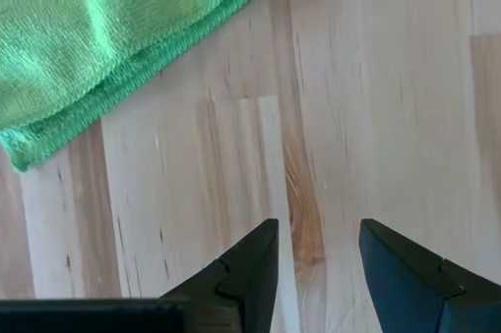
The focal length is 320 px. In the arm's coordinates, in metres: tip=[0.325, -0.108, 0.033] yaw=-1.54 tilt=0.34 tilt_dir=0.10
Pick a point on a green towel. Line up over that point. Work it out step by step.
Green towel: at (71, 52)
Going straight down, the gripper lands at: (319, 219)
Offset right in the picture ≈ -0.110 m
Offset up in the picture ≈ 0.075 m
Picture right, in the arm's axes = (cos(yaw), sin(yaw)) = (cos(-1.54), sin(-1.54)) = (0.031, -1.000)
Picture up, in the arm's axes = (-sin(yaw), cos(yaw)) = (1.000, 0.031)
Move = offset right * picture right + offset up * picture up = -0.110 * (0.031, -1.000) + 0.075 * (1.000, 0.031) = (0.072, 0.112) m
Goal = tip + move = (0.325, -0.108) + (0.072, 0.112) = (0.397, 0.004) m
Length of the move = sqrt(0.072^2 + 0.112^2) = 0.133 m
Lined up already (within 0.02 m)? 0.133 >= 0.02, so no
